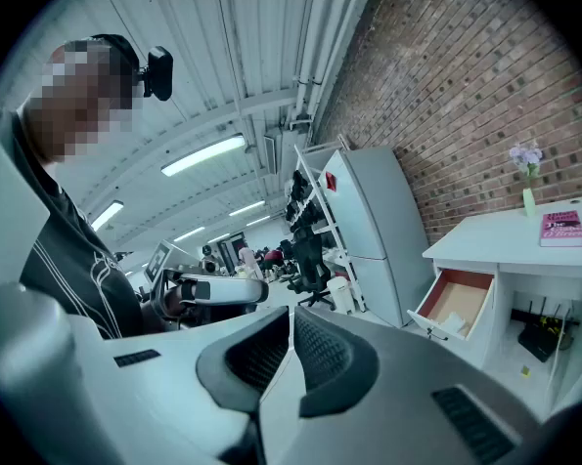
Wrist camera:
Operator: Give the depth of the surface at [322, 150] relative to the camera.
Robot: about 5.5 feet
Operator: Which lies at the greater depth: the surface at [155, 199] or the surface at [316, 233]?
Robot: the surface at [155, 199]
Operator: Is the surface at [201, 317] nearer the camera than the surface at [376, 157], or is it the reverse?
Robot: the surface at [201, 317]
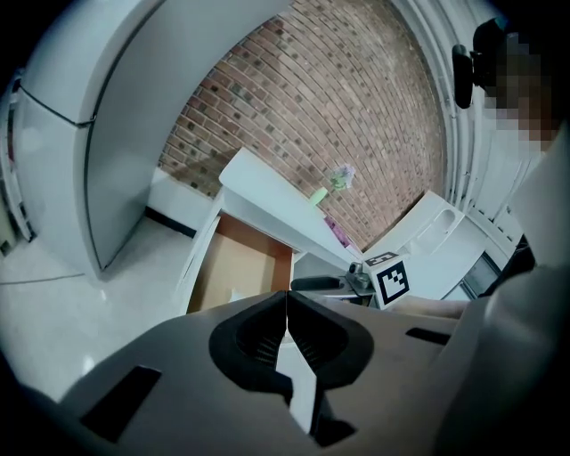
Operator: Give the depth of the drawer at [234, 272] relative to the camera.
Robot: about 1.4 feet
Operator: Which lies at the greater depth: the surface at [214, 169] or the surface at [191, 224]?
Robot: the surface at [191, 224]
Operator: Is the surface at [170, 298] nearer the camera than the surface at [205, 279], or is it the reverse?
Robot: the surface at [205, 279]
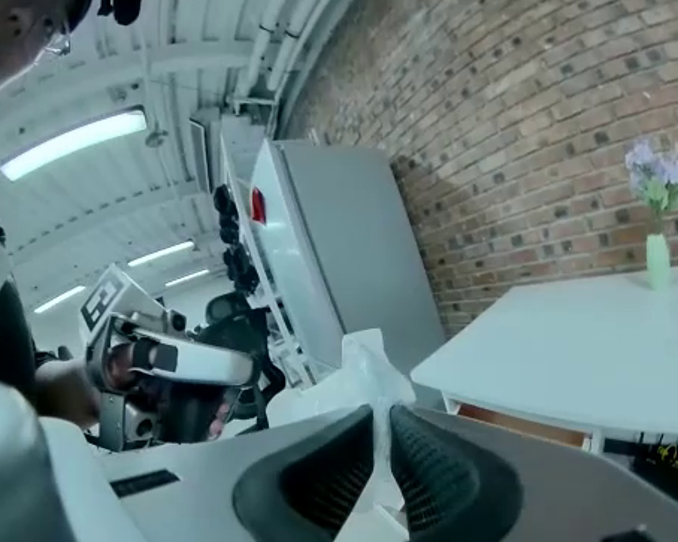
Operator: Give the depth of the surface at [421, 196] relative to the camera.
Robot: about 3.5 feet
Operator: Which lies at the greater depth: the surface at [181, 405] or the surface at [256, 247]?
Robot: the surface at [256, 247]
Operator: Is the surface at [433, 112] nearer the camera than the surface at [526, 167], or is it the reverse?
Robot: the surface at [526, 167]
